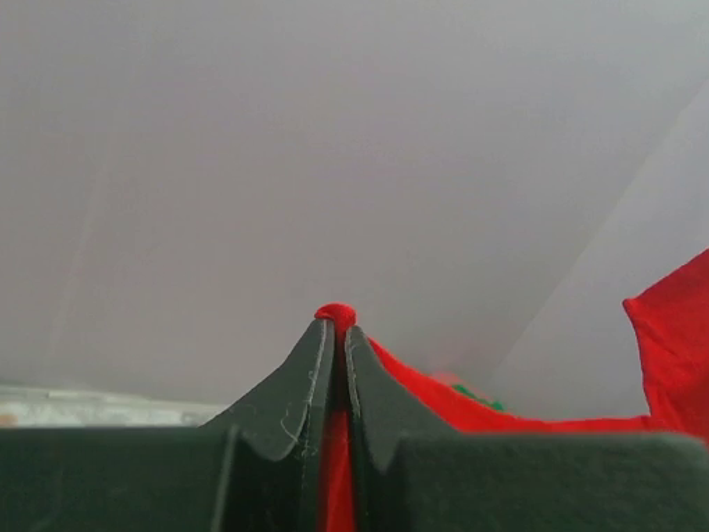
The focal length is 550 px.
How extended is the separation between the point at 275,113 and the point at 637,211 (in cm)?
66.4

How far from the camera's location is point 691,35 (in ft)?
2.809

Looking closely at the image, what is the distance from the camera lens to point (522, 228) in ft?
3.113

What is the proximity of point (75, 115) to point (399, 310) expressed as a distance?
575 mm

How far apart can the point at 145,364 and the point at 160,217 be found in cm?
24.3

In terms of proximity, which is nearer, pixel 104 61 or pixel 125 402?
pixel 104 61

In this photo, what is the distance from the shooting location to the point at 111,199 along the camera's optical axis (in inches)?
25.76

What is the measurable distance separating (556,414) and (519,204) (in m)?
0.400

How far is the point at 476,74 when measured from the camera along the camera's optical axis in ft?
2.480

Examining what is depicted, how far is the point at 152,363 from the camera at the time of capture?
0.803 m

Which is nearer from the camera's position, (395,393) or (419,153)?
(395,393)

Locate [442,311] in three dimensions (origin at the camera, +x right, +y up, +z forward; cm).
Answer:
(15.8, -8.2, 98.5)

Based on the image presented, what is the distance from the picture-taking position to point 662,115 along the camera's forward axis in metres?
0.927

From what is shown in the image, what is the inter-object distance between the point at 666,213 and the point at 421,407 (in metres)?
0.982

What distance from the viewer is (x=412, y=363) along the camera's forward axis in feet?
3.371

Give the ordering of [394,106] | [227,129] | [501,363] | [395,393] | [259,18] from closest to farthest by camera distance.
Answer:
[395,393] < [259,18] < [227,129] < [394,106] < [501,363]

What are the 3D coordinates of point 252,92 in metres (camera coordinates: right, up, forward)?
(-0.123, 0.209, 0.653)

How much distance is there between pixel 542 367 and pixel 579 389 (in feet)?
0.276

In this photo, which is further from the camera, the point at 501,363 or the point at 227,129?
the point at 501,363

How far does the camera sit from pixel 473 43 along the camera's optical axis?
72.9cm

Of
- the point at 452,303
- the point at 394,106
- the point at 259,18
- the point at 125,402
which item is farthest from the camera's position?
the point at 452,303

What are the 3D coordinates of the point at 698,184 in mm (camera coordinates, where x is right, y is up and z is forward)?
(555, 132, 886)

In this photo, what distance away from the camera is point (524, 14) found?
0.735 metres
